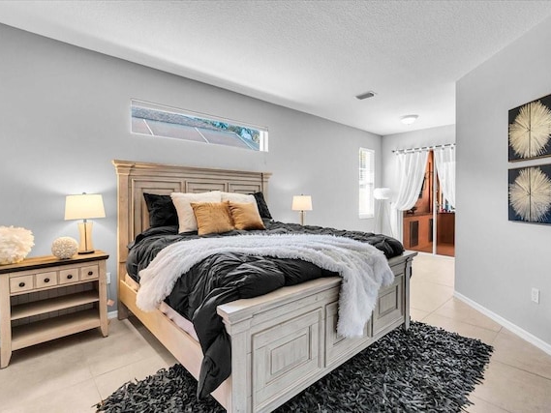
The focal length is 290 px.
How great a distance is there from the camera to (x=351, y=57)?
2.95m

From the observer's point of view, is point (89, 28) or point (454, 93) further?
point (454, 93)

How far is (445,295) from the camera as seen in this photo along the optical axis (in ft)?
11.6

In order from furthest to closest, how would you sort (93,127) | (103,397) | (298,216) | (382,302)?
(298,216) → (93,127) → (382,302) → (103,397)

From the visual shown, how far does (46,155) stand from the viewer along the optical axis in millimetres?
2569

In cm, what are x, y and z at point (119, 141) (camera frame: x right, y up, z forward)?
(-158, 66, 295)

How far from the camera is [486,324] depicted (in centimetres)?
276

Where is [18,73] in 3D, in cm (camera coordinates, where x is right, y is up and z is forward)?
(-215, 112, 245)

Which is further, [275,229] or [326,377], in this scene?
[275,229]

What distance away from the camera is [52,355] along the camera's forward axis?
2220mm

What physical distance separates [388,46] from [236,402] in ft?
10.0

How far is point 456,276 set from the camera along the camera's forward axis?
3.51 meters

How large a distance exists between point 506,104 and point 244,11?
99.5 inches

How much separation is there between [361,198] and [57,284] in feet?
17.6

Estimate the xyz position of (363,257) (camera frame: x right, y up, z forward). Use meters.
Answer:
(0.59, -0.34, 1.96)

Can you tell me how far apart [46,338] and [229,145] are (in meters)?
2.67

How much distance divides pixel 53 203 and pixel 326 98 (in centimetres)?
345

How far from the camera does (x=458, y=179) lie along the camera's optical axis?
3.46m

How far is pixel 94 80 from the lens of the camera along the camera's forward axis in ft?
9.19

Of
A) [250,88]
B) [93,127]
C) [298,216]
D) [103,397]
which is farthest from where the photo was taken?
[298,216]

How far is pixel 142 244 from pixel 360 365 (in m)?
1.94

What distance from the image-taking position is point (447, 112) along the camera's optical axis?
4.77 m

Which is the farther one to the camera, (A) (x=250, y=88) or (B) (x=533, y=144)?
(A) (x=250, y=88)
